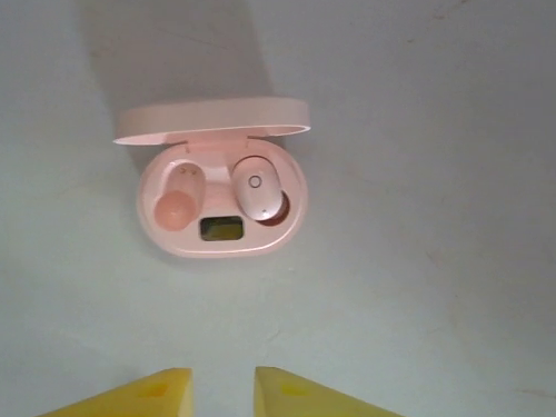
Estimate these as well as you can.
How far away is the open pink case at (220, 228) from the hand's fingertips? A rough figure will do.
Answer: 7 cm
